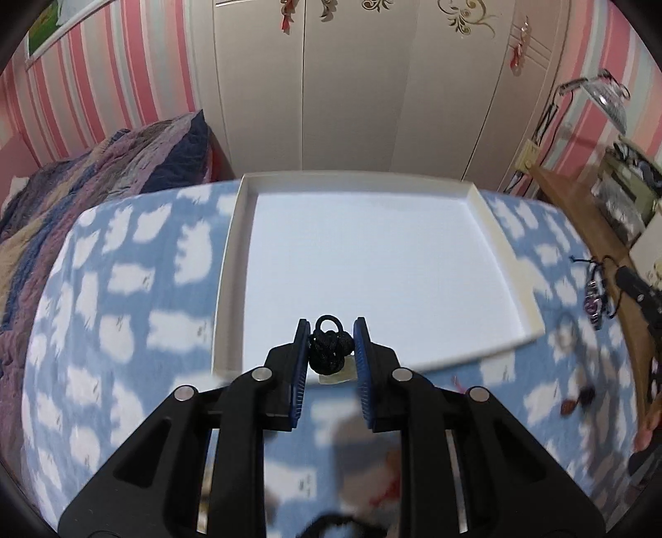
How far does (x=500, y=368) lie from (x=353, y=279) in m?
0.192

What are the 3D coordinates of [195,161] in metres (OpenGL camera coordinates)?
(-0.482, 0.367, -0.772)

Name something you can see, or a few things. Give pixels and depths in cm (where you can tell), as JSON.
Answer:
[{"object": "shallow white tray", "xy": [231, 265], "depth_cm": 23.9}, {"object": "black knotted cord", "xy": [329, 350]}, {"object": "quilted bed", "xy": [83, 186]}]

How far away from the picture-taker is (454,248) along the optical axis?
0.977ft

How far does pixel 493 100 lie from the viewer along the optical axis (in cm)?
78.0

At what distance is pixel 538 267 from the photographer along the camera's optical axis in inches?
11.51

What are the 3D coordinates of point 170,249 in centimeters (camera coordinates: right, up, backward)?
(-19.2, 1.8, -26.3)

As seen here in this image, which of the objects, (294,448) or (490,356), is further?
(490,356)

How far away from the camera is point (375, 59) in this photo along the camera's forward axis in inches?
27.37

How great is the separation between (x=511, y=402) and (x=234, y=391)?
0.898ft

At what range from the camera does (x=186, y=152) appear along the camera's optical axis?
761 mm

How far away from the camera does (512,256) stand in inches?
10.24

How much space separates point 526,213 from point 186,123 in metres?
1.313

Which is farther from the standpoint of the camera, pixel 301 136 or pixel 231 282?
pixel 301 136

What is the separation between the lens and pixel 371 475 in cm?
15.5

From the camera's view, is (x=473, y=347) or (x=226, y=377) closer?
(x=226, y=377)

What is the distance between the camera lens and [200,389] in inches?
7.24

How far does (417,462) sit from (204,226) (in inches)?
12.36
